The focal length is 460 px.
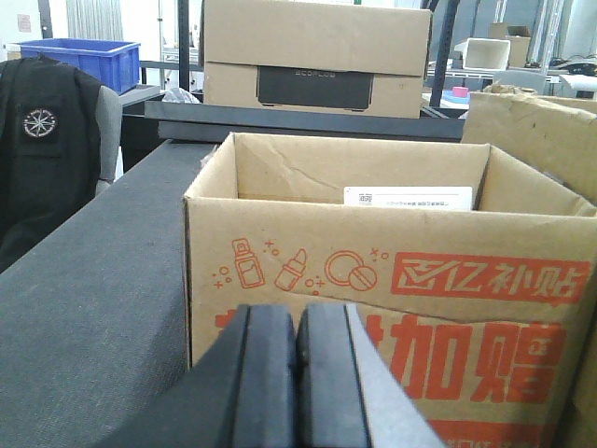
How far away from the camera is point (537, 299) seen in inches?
8.88

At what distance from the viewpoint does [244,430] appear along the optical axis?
0.065 m

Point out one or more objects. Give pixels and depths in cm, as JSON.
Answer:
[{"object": "black jacket", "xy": [46, 150], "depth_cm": 109.3}, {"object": "black panel", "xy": [315, 88], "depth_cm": 103.3}, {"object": "torn brown box", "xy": [536, 132], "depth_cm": 31.7}]

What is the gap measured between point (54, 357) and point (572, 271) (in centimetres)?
34.9

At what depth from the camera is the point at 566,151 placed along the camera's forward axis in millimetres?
283

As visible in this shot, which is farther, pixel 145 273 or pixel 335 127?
pixel 335 127

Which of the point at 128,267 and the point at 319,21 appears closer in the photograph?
the point at 128,267

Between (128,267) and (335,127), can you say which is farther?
(335,127)

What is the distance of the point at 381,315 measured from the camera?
0.759 feet

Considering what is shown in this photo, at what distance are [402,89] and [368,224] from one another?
2.990 feet

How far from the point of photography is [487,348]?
0.233 meters

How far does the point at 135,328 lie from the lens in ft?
1.298

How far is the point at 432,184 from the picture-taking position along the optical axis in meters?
0.366

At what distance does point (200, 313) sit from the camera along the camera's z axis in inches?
9.36

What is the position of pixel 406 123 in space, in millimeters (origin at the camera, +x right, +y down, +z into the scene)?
(259, -173, 1002)

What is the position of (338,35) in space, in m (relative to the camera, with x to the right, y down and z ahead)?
(0.111, -0.367, 1.005)

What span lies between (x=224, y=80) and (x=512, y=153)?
31.37 inches
